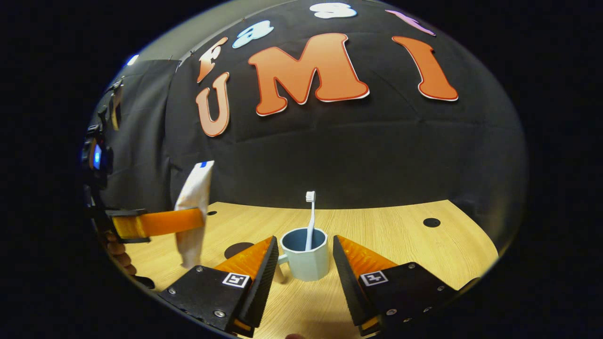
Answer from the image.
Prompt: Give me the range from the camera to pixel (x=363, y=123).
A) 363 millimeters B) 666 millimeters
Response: A) 363 millimeters

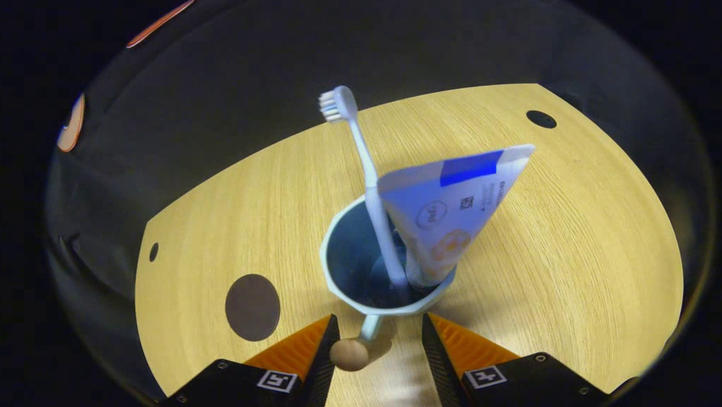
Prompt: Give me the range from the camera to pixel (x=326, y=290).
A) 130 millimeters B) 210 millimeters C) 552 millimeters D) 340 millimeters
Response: B) 210 millimeters

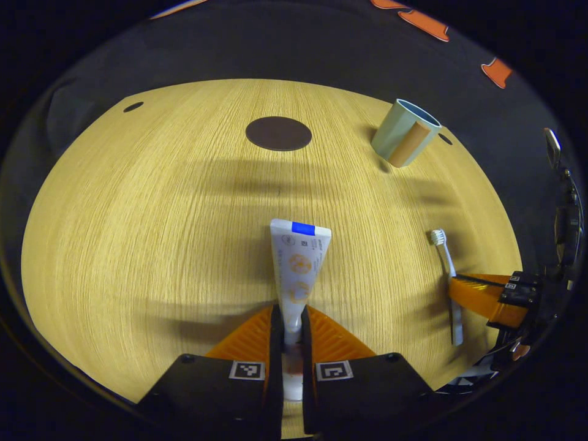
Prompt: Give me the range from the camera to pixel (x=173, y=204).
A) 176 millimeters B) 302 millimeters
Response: A) 176 millimeters

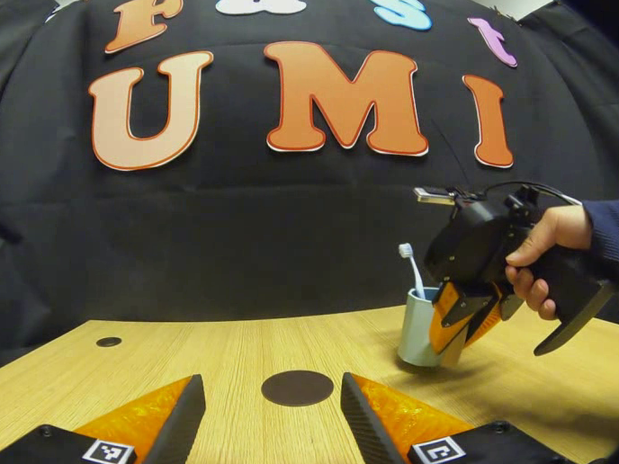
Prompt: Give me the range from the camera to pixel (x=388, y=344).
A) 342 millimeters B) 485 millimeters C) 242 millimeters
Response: B) 485 millimeters

